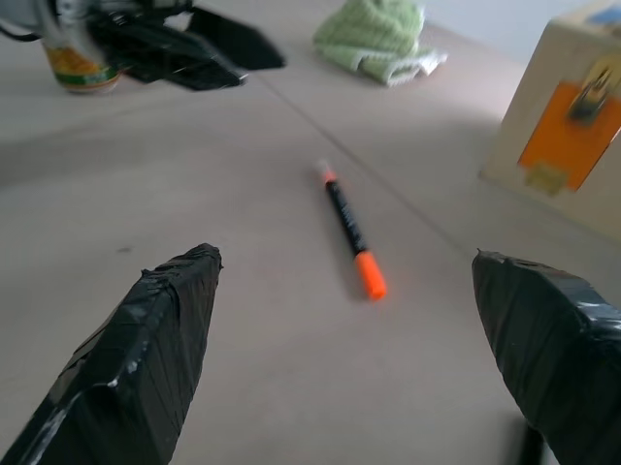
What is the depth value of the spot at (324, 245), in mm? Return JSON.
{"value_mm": 264}

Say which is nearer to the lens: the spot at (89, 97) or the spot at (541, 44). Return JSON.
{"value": "spot at (541, 44)"}

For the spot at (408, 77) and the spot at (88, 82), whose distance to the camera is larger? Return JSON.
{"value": "spot at (408, 77)"}

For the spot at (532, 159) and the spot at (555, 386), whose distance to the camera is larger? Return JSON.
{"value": "spot at (532, 159)"}

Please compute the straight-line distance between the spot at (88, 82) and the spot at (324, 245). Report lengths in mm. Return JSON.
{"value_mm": 299}

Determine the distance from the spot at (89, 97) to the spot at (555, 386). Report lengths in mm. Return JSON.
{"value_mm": 448}

